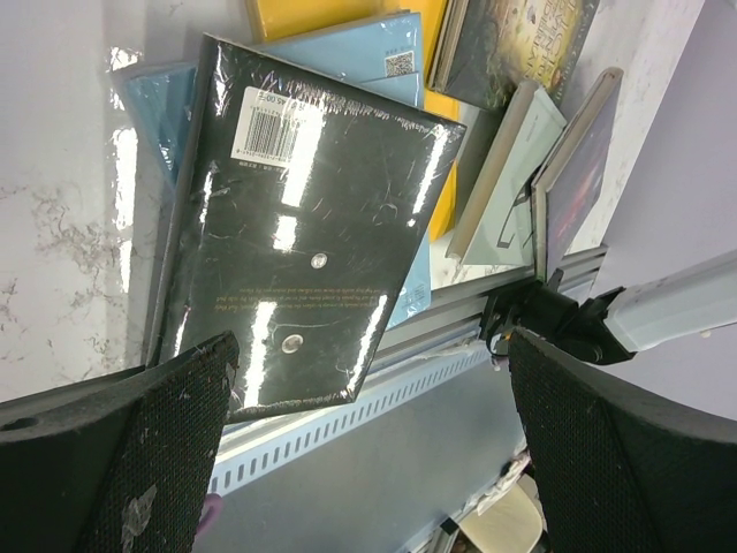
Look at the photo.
the black book side-to-side offset from the fingertips (m):
0.032 left
the black book forward distance from tips along the approach axis (m):
0.094
